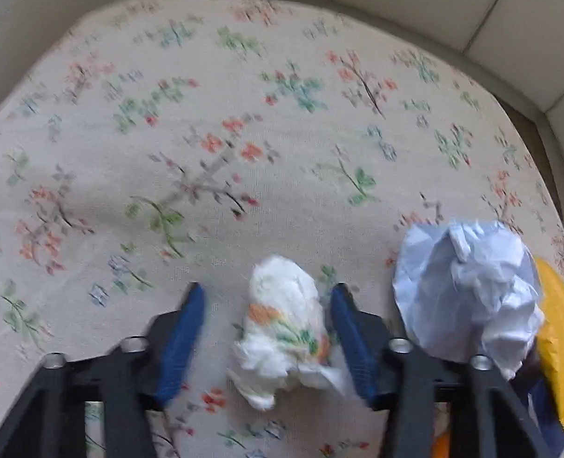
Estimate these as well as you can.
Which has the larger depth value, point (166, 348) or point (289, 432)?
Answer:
Point (289, 432).
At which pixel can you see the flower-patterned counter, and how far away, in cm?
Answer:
(187, 140), 13.5 centimetres
